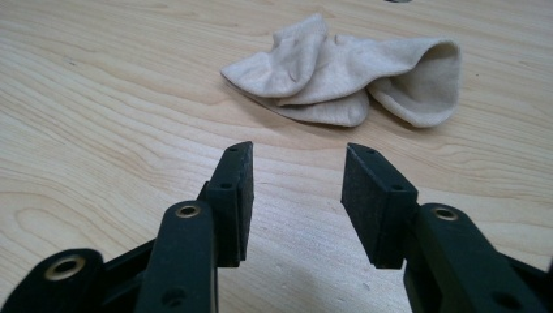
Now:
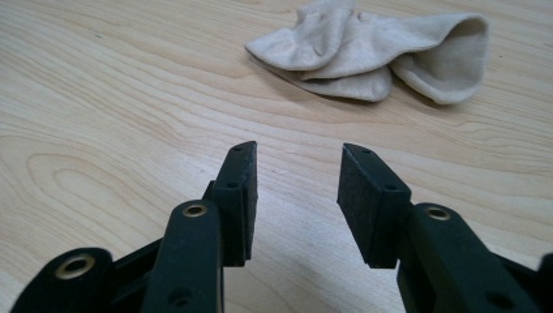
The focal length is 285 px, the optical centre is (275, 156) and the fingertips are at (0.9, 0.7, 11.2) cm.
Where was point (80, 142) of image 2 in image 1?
[46, 178]
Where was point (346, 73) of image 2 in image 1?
[321, 99]
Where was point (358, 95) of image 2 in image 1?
[334, 121]
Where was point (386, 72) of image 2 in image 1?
[363, 95]
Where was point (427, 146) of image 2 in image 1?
[405, 172]
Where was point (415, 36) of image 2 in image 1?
[389, 59]
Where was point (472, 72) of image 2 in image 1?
[448, 94]
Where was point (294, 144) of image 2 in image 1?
[268, 173]
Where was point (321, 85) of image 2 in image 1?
[297, 111]
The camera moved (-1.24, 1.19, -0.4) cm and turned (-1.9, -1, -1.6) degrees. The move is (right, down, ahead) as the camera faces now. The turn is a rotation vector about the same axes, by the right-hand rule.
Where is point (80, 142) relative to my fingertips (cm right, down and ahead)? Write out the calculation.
Match in image 1: (46, 178)
Lens distortion: small
Without the rotation = (46, 178) rotated by (1.9, 1, 1.6) degrees = (54, 162)
Parallax in x = 54 - 80 = -26 px
Pixels from centre = 54 - 275 = -221 px
Depth = (focal length × move right - pixels from centre × move ahead) / parallax = (285 × (-1.24) - (-221) × (-0.4)) / (-26) = (-353.4 - 88.4) / (-26) = -441.8 / (-26) = 17.0 cm
Right of the camera ≈ -11.8 cm
Down from the camera ≈ -0.8 cm
Offset = (right, down, depth) - fingertips = (-11.8, -0.8, 17.0) - (0.9, 0.7, 11.2) = (-12.7, -1.5, 5.8) cm
Would closing now pinch that exact spot? no
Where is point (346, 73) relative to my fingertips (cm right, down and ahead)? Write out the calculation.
Match in image 1: (321, 99)
Lens distortion: small
Without the rotation = (321, 99) rotated by (1.9, 1, 1.6) degrees = (328, 90)
Parallax in x = 328 - 346 = -18 px
Pixels from centre = 328 - 275 = 53 px
Depth = (focal length × move right - pixels from centre × move ahead) / parallax = (285 × (-1.24) - 53 × (-0.4)) / (-18) = (-353.4 - (-21.2)) / (-18) = -332.2 / (-18) = 18.5 cm
Right of the camera = (x - centre x) × depth / focal length = (346 - 275) × 18.5 / 285 = 4.6 cm
Down from the camera = (y - centre y) × depth / focal length = (73 - 156) × 18.5 / 285 = -5.4 cm
Offset = (right, down, depth) - fingertips = (4.6, -5.4, 18.5) - (0.9, 0.7, 11.2) = (3.7, -6.1, 7.3) cm
Would closing now pinch that exact spot? no
